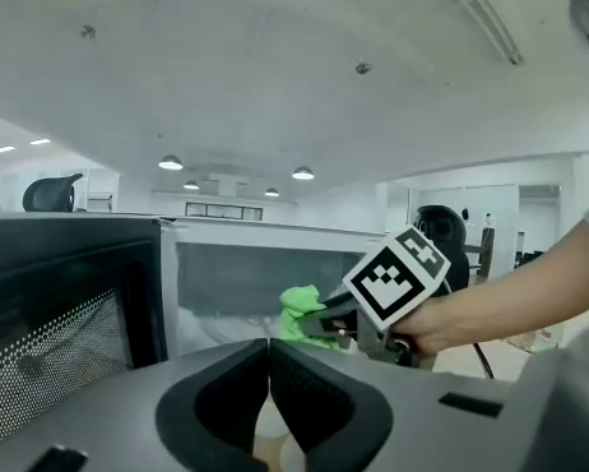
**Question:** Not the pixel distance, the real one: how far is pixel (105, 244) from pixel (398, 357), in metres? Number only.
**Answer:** 0.299

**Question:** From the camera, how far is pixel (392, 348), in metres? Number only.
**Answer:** 0.181

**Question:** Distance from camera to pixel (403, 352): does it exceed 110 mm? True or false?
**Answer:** true

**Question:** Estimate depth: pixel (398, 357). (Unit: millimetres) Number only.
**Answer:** 181

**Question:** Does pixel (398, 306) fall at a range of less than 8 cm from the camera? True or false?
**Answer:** false

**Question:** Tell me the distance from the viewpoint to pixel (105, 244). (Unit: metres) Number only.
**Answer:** 0.106

